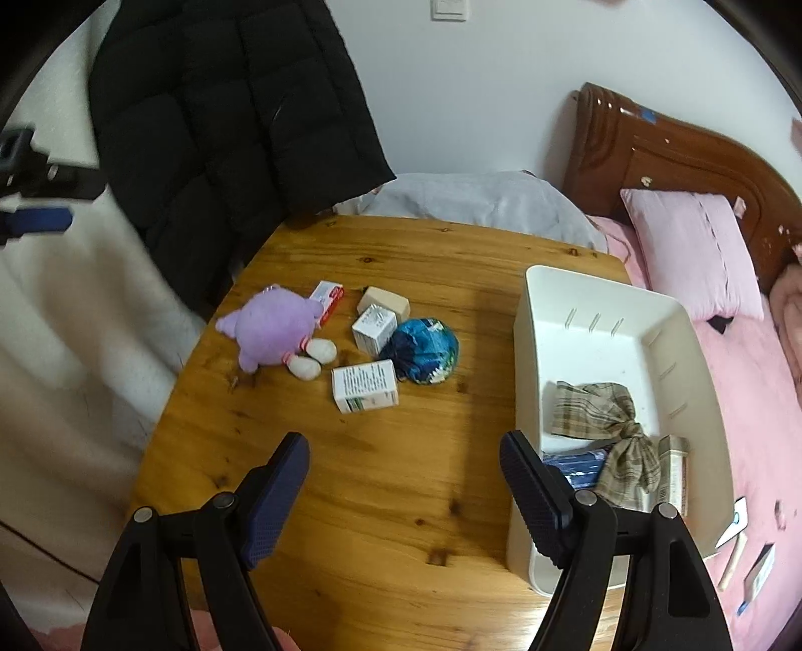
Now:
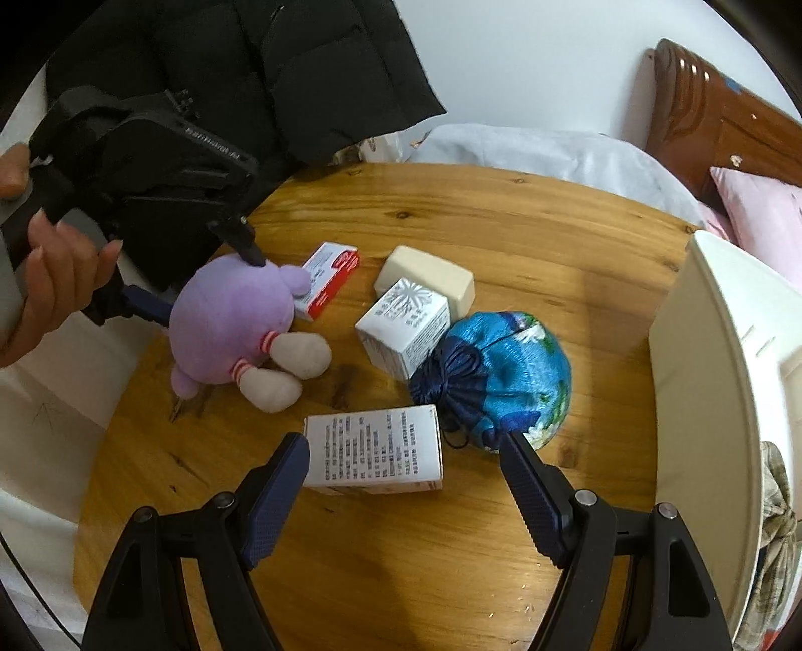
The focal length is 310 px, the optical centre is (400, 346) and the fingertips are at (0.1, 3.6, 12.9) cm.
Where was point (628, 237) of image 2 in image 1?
[514, 264]
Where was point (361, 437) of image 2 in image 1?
[360, 375]
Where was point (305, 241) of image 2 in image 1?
[305, 277]
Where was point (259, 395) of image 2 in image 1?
[300, 370]
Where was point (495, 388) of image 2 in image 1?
[419, 352]
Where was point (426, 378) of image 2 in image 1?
[387, 351]
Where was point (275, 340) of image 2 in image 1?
[309, 342]
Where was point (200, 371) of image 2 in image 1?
[261, 357]
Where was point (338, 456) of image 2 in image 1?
[350, 384]
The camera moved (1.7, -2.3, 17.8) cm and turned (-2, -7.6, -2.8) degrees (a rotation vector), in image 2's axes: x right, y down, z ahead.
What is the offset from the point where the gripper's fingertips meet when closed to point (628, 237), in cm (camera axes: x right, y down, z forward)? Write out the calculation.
Same point in image 1: (514, 264)
Lens distortion: too large to triangulate
Depth by eye ~ 21.7 cm
Right of the camera ~ 21.3 cm
Down from the camera ~ -10.2 cm
From the fingertips = (right, down, depth) - fingertips = (21.3, -10.2, 21.7) - (0.1, 3.6, 12.9) = (21.2, -13.8, 8.8) cm
Would the fingertips close on that exact spot? no
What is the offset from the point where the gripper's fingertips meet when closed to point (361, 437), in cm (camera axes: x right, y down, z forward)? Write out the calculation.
Same point in image 1: (360, 375)
Lens distortion: small
Corrected for the turn = (360, 375) rotated by (2, 7.6, 2.8) degrees = (400, 363)
Parallax in y = 363 - 437 = -74 px
Pixels from centre = 363 - 346 = 17 px
Depth = (focal length * move down - pixels from centre * move ahead) / parallax = (310 * (-2.3) - 17 * 17.8) / (-74) = (-713 - 302.6) / (-74) = -1015.6 / (-74) = 13.7 cm
Right of the camera ~ -1.8 cm
Down from the camera ~ 4.2 cm
From the fingertips = (right, down, depth) - fingertips = (-1.8, 4.2, 13.7) - (0.1, 3.6, 12.9) = (-1.9, 0.6, 0.8) cm
Would the fingertips close on that exact spot? maybe
